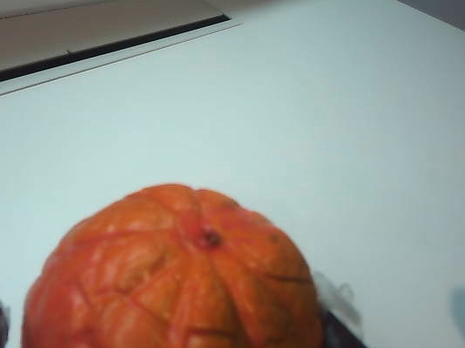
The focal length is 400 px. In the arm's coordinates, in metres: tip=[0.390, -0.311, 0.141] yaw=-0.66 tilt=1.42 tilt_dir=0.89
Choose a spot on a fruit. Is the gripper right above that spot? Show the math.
Fruit: pixel (177, 280)
Where the gripper would land: (156, 321)
Offset right in the image ≈ 0.001 m
Offset up in the image ≈ -0.005 m (measured parallel to the ground, though from here the point appears above the landing spot)
Image right, in the arm's axes = (cos(yaw), sin(yaw)) = (cos(-0.66), sin(-0.66)) = (0.790, -0.613)
Image up, in the arm's axes = (-sin(yaw), cos(yaw)) = (0.613, 0.790)
Move = offset right * image right + offset up * image up = 0.001 * (0.790, -0.613) + (-0.005) * (0.613, 0.790) = (-0.002, -0.005) m
Target = tip + move = (0.390, -0.311) + (-0.002, -0.005) = (0.388, -0.316) m
Distance to move = sqrt((-0.002)^2 + (-0.005)^2) = 0.005 m
Lined up (within 0.02 m)? 0.005 < 0.02, so yes
